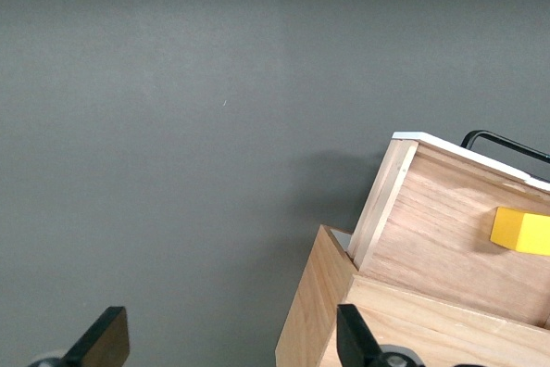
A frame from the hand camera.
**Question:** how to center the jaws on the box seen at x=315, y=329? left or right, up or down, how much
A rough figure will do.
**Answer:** 9cm right, 15cm down

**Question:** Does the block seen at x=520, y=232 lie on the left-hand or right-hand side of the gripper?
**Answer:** right

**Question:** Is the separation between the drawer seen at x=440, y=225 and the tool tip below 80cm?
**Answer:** yes

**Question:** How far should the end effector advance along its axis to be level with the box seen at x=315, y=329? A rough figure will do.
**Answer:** approximately 30cm

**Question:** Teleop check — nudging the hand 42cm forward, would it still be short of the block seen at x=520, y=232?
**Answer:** no

